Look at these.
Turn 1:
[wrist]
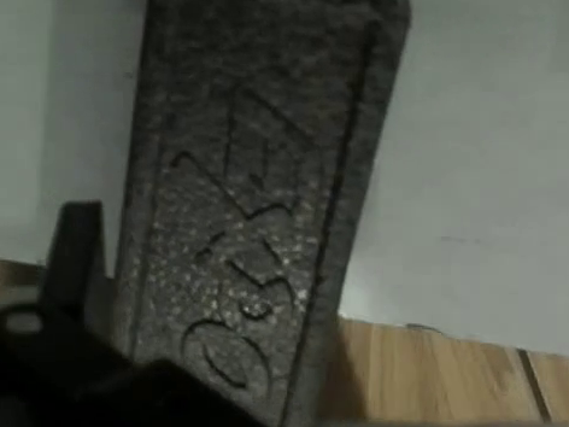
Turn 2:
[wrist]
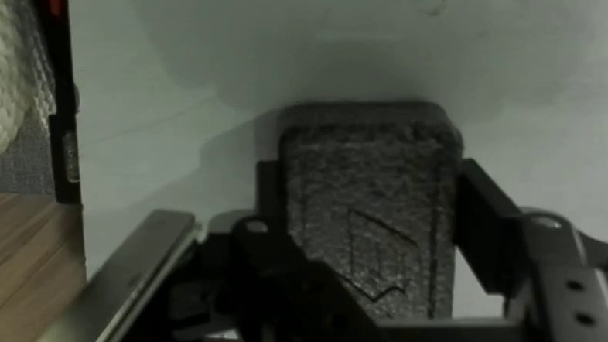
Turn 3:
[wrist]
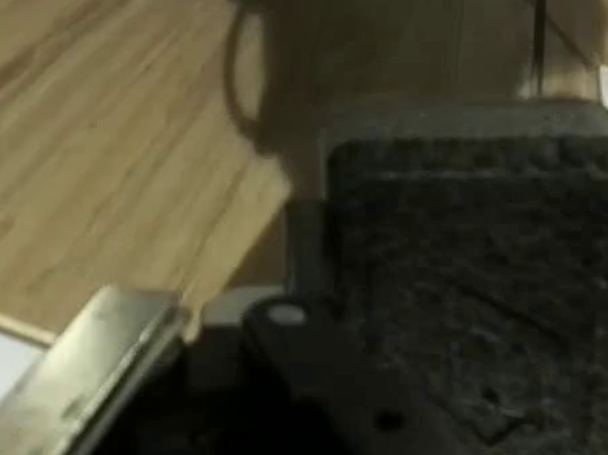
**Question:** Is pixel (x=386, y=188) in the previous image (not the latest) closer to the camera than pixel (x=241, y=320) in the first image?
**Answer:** Yes

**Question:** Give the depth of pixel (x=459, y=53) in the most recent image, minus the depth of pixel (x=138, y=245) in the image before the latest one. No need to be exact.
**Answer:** 688 mm

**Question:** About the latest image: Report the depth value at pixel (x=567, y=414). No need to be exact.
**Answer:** 166 mm

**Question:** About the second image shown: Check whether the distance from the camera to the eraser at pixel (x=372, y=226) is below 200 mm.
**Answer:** Yes

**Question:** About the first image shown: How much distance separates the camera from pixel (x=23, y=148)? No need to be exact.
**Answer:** 214 mm

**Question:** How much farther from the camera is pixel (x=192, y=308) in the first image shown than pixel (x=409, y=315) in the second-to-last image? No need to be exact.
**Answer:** 26 mm

